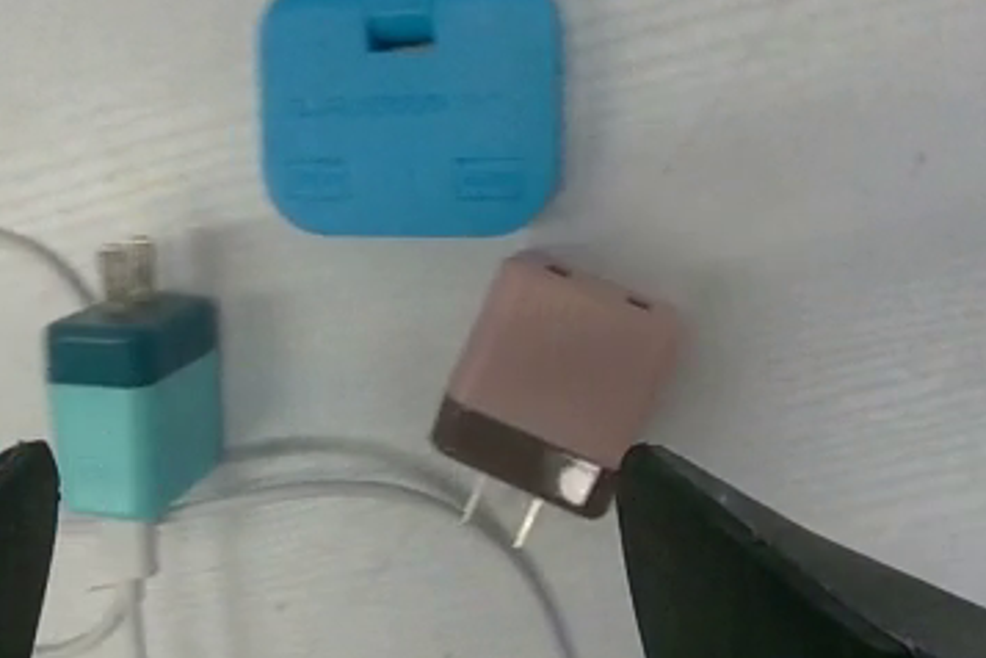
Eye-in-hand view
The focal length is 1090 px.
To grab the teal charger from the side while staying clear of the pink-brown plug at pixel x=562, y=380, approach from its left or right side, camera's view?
left
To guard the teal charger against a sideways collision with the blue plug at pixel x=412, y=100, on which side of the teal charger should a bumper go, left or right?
right
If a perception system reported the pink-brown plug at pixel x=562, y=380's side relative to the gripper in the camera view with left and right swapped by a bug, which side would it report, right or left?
left
